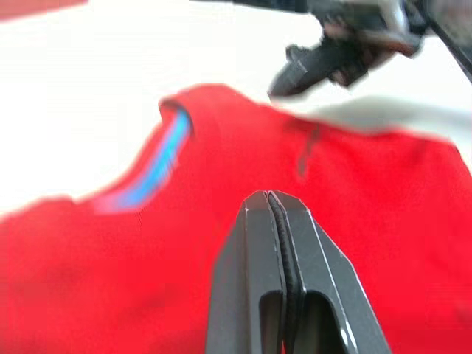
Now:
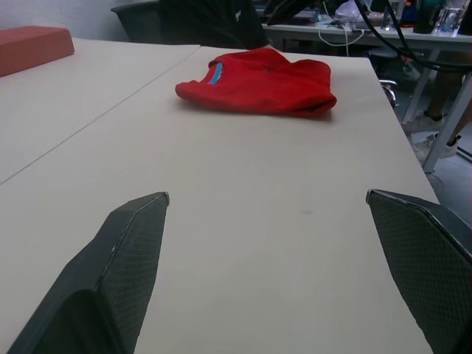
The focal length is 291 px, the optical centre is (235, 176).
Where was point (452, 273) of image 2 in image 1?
on the gripper
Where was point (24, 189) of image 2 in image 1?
out of view
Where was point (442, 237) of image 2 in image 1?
on the gripper
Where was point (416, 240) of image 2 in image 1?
on the gripper
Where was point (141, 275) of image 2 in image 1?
on the gripper
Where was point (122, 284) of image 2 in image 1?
on the gripper
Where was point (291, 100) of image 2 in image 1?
hidden
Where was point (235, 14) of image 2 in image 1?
out of view
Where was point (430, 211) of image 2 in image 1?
on the gripper
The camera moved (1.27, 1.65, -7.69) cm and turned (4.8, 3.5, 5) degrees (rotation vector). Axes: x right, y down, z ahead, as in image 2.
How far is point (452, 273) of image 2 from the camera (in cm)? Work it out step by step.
Same point in image 1: it moves with the camera, so can't triangulate
Depth: about 6.2 cm
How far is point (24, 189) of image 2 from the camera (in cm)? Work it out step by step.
Same point in image 1: out of view, so can't triangulate
Depth: about 25.1 cm
